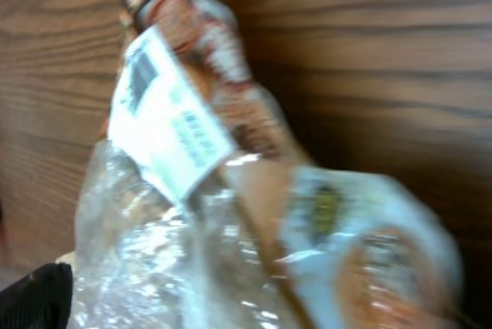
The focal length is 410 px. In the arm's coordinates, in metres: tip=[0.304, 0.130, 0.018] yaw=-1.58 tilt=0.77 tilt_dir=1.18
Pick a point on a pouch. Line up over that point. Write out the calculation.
Pouch: pixel (235, 215)
Going straight down, the gripper lands at: (230, 287)
Offset right in the image ≈ 0.003 m
Offset up in the image ≈ 0.019 m
Image right, in the arm's axes = (cos(yaw), sin(yaw)) = (cos(-1.58), sin(-1.58)) = (-0.009, -1.000)
Image up, in the arm's axes = (-sin(yaw), cos(yaw)) = (1.000, -0.009)
Move = offset right · image right + offset up · image up = 0.003 · (-0.009, -1.000) + 0.019 · (1.000, -0.009) = (0.019, -0.003) m
Goal = tip + move = (0.304, 0.130) + (0.019, -0.003) = (0.323, 0.127) m
Distance to move = √(0.019² + (-0.003)²) = 0.019 m
Lined up to begin with (within 0.02 m)? 0.019 < 0.02, so yes
